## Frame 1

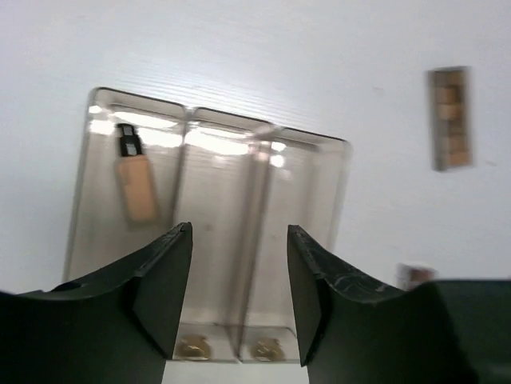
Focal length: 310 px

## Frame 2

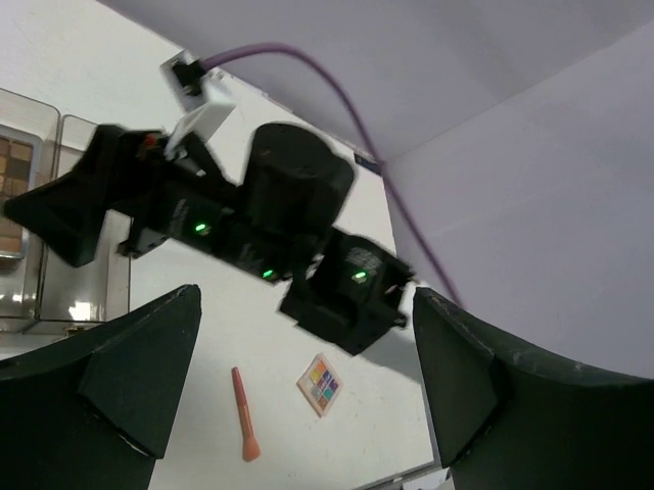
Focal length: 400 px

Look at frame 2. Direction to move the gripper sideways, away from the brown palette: right.
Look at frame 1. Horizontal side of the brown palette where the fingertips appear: left
